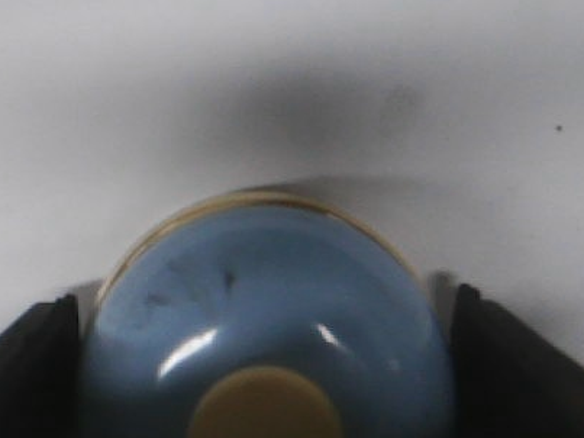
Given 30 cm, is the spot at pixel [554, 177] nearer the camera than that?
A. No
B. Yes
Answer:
B
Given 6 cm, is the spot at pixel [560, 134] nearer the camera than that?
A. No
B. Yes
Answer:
A
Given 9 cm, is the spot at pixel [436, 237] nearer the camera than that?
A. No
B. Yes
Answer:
A
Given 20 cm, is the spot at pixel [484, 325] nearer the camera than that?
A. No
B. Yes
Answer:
B
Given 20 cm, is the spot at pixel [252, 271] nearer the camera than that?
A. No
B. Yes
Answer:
B
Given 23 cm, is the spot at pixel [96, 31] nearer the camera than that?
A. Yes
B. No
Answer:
A
